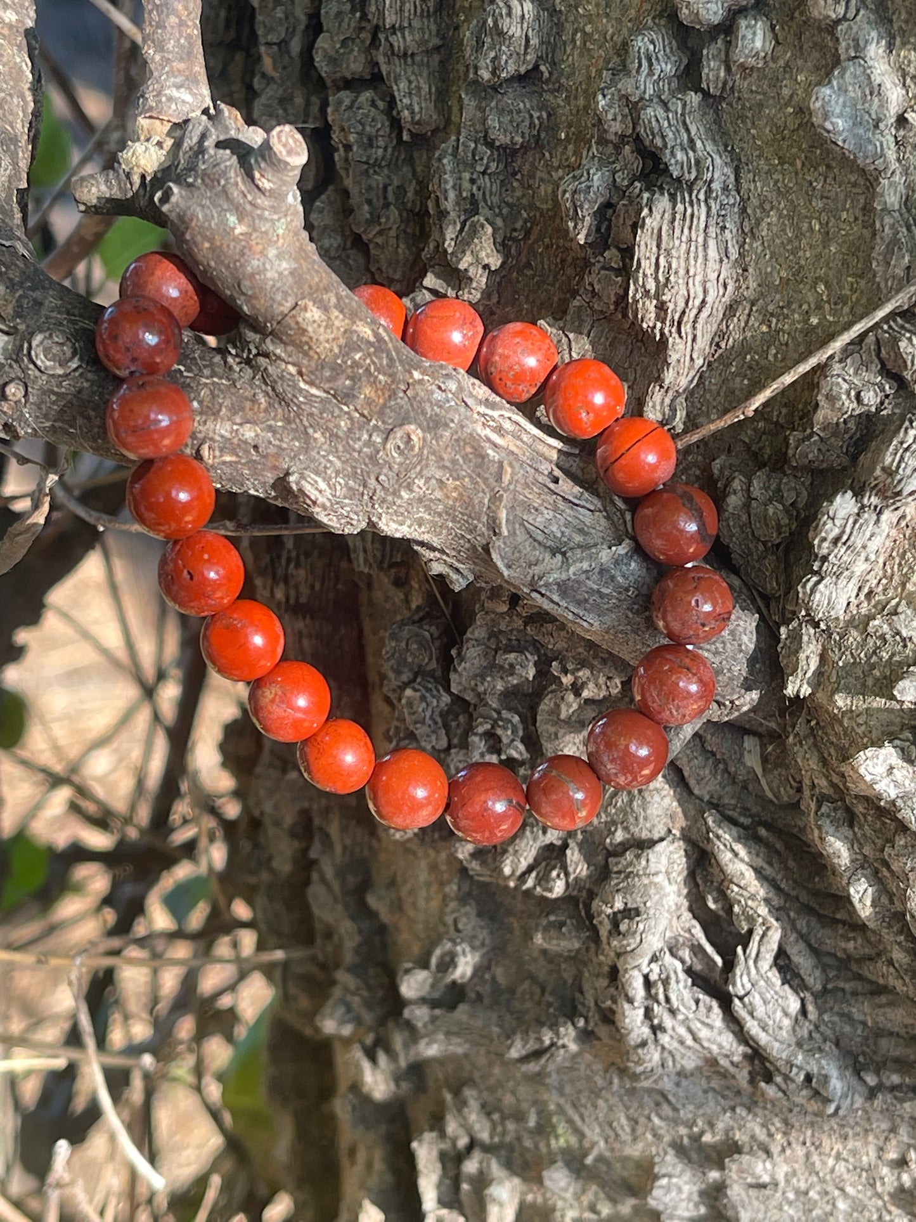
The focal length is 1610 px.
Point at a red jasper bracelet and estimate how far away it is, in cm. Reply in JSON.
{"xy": [305, 688], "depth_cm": 17.1}
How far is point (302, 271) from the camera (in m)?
0.145
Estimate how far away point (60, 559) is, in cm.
25.1
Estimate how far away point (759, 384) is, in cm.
16.9
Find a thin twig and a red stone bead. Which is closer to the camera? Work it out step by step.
Thin twig: pixel (213, 527), depth ≈ 17.4 cm
Red stone bead: pixel (170, 496), depth ≈ 15.4 cm
Comparison: 15.4 < 17.4
Answer: red stone bead
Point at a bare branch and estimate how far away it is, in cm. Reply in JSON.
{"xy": [104, 1087], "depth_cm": 20.7}
